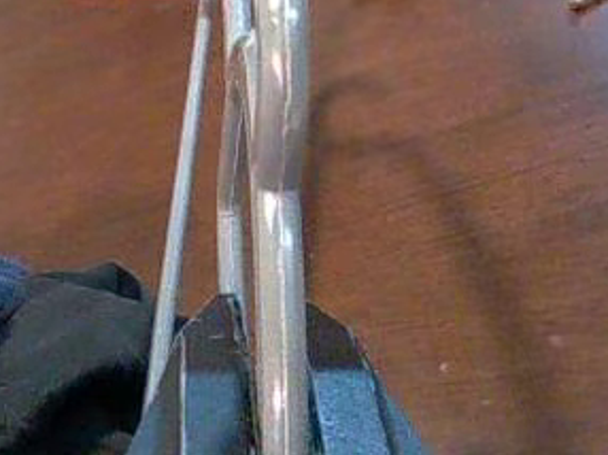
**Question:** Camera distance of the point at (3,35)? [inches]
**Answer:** 19.2

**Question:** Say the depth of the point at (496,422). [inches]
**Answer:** 8.8

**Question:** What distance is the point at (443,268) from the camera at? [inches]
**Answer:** 10.3

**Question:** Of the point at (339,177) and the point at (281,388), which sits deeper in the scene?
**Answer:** point at (339,177)

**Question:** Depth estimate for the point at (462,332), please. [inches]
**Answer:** 9.6

